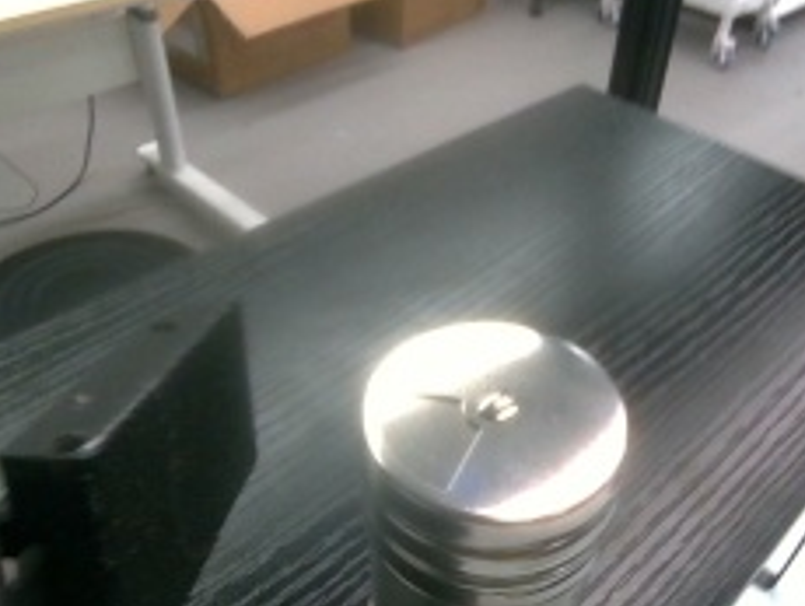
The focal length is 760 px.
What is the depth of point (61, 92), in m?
1.544
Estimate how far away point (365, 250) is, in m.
0.267
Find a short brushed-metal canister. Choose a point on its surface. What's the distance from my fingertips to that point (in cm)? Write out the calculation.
Where the fingertips would meet: pixel (524, 370), depth ≈ 11.4 cm
Short brushed-metal canister: pixel (498, 425), depth ≈ 10.8 cm
Ahead = object depth - fingertip depth = 10.8 - 11.4 = -0.6 cm
Right of the fingertips ≈ -0.4 cm
Down from the fingertips ≈ 0.7 cm
Straight-line distance = √(ahead² + right² + down²) = √((-0.6)² + (-0.4)² + 0.7²) = 1.0 cm
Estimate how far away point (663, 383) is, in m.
0.228
